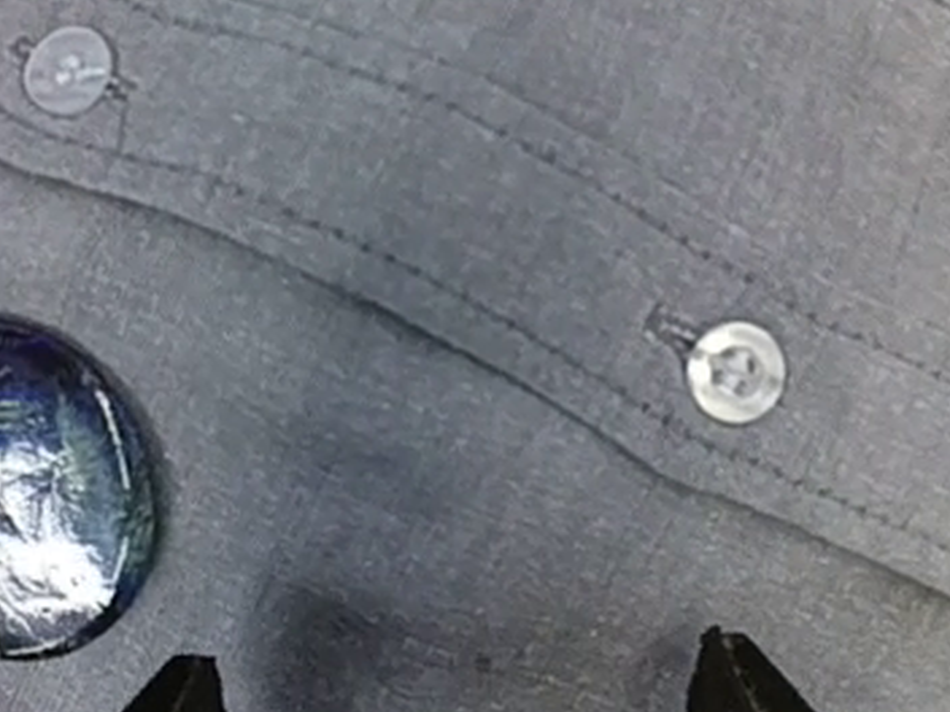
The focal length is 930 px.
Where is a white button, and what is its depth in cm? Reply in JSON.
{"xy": [738, 368], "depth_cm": 10.0}
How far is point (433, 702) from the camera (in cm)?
9.7
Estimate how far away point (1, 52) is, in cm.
11.3
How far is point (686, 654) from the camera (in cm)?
9.5
